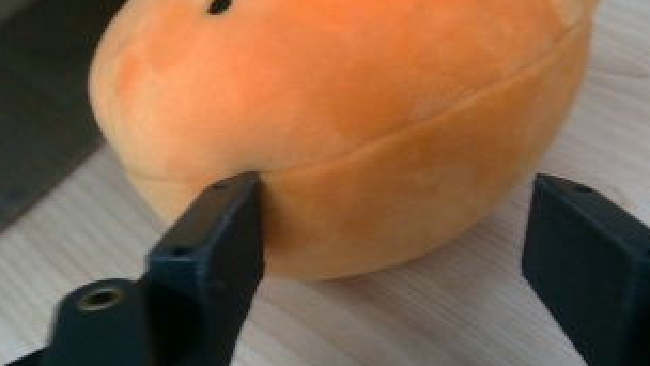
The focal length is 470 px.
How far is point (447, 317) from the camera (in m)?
0.157
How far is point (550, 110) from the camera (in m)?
0.099
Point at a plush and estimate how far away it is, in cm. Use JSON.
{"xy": [349, 63], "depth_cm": 8.3}
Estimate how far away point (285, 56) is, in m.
0.084
